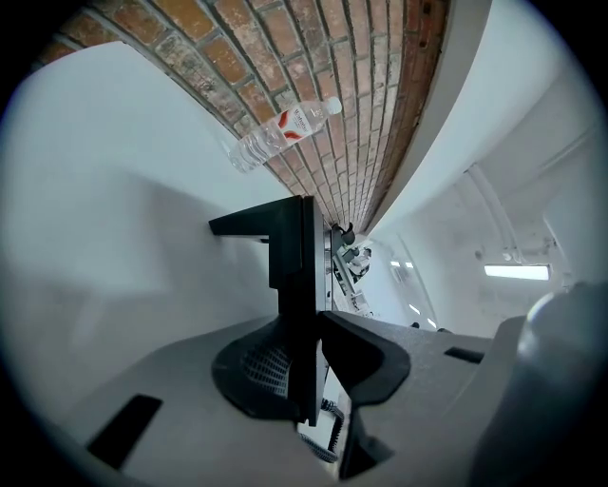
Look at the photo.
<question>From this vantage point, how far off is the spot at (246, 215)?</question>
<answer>Approx. 105 mm.</answer>
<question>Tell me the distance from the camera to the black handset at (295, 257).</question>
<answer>Approx. 97 mm.</answer>
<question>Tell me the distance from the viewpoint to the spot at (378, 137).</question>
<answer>Approx. 506 mm.</answer>
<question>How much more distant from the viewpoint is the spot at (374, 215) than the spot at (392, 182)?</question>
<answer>Approx. 856 mm.</answer>
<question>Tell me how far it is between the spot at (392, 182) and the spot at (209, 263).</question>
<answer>Approx. 1247 mm.</answer>
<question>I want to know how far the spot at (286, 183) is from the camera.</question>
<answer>Approx. 585 mm.</answer>
